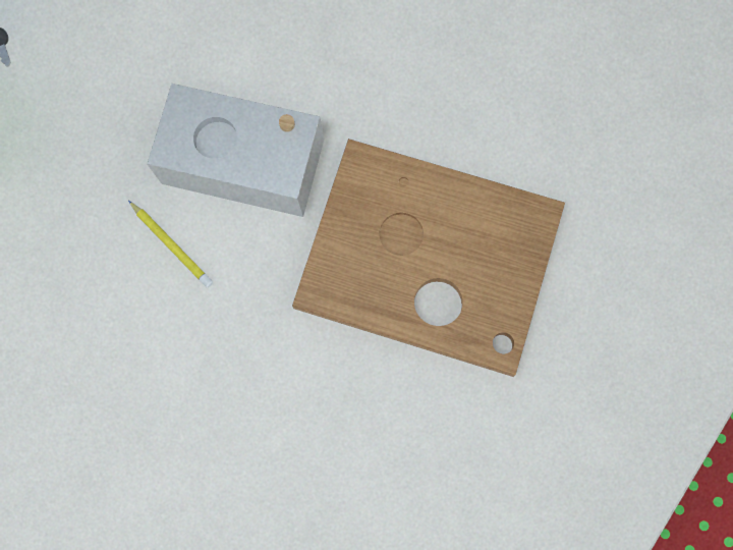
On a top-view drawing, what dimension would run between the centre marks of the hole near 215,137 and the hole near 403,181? 16.1 cm
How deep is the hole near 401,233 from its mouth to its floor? 0.6 cm
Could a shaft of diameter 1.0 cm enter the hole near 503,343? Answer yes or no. yes
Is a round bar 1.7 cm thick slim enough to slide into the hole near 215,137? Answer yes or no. yes
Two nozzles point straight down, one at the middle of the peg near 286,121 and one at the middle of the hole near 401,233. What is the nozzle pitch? 12.7 cm
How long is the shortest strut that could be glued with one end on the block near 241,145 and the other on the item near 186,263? 2.8 cm
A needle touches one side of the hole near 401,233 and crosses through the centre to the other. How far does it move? 3.8 cm
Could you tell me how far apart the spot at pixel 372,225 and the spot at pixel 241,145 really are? 13.0 cm
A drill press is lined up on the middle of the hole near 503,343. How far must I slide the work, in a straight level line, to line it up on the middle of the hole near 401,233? 12.7 cm
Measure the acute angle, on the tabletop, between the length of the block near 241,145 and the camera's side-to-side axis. 14°
